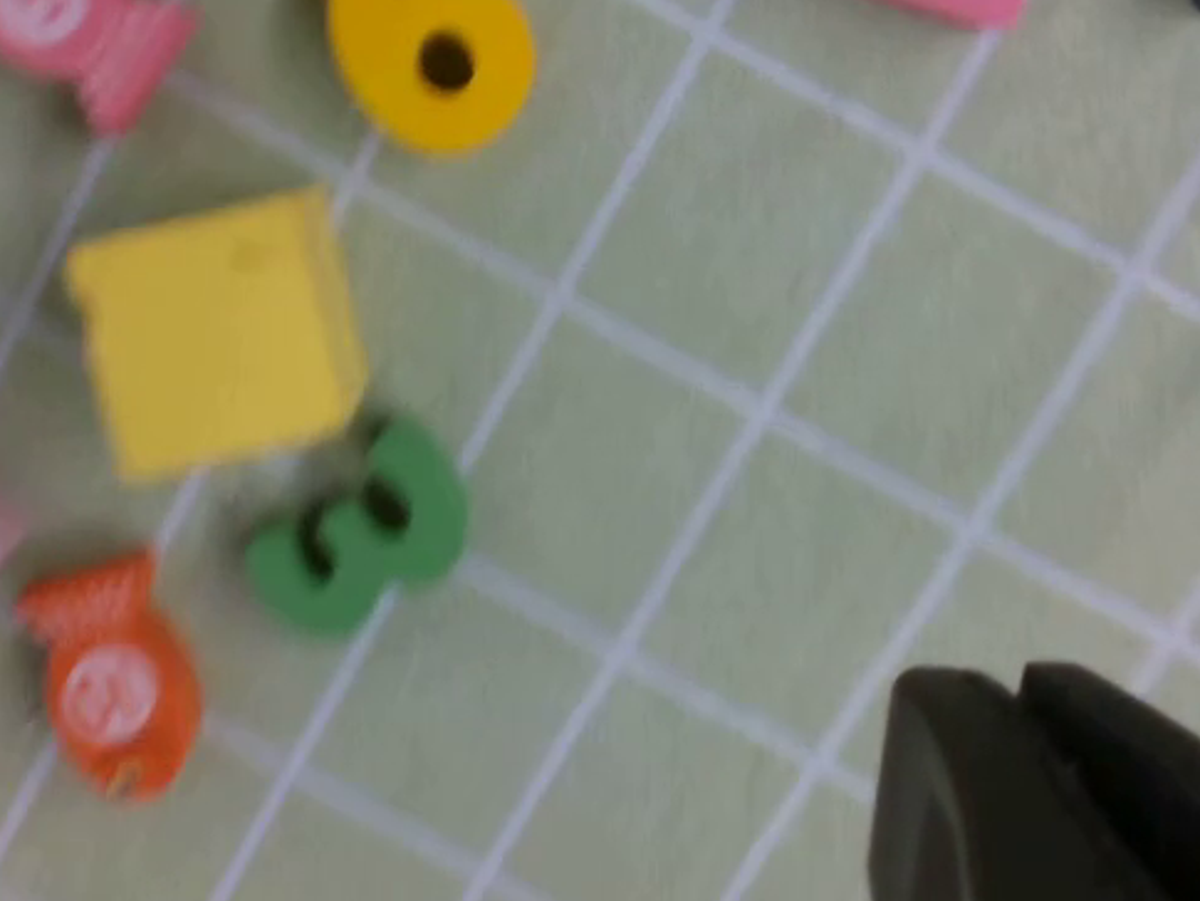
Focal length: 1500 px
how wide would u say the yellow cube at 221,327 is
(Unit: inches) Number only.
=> 1.7
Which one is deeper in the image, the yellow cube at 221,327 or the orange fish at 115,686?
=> orange fish
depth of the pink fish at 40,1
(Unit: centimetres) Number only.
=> 23.5
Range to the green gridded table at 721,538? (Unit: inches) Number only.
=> 10.0
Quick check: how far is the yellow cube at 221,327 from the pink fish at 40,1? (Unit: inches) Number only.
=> 2.4
